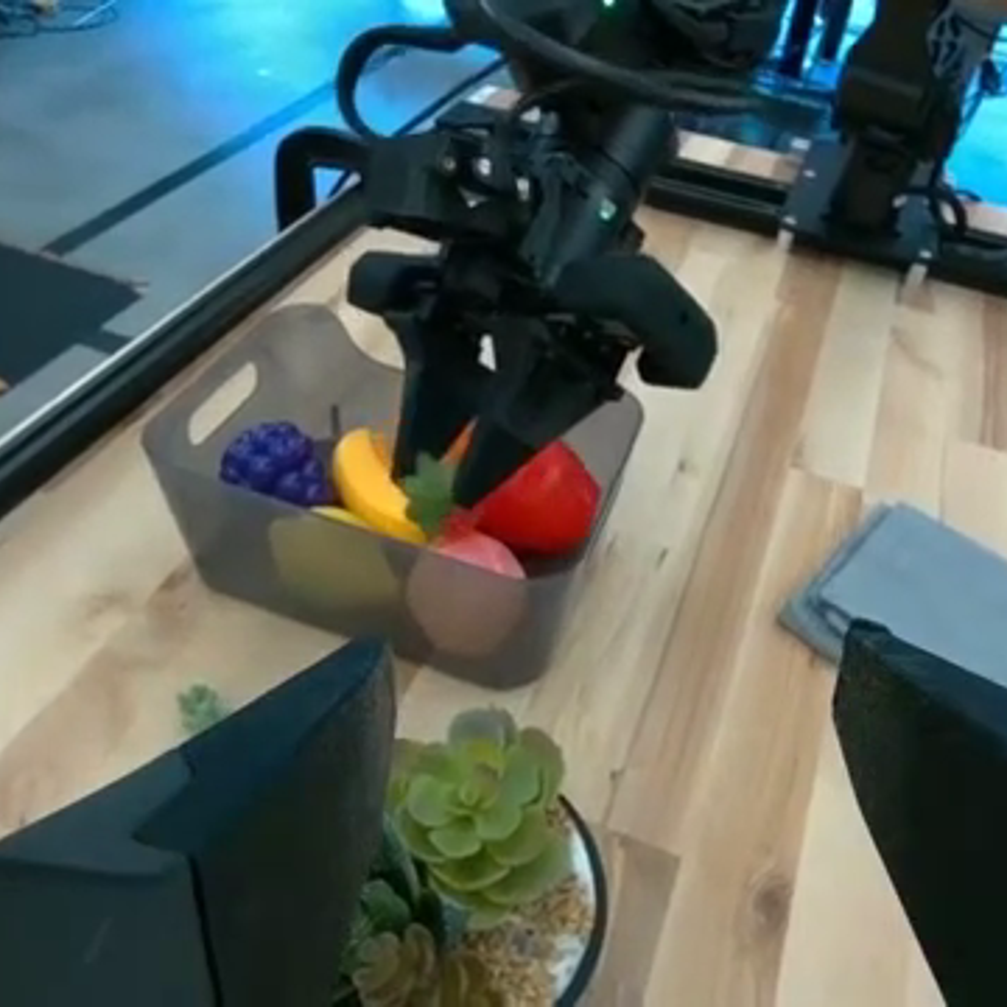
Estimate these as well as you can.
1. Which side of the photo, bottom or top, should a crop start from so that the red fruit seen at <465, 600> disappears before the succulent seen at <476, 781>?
top
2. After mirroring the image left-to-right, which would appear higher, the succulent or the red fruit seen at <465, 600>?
the red fruit
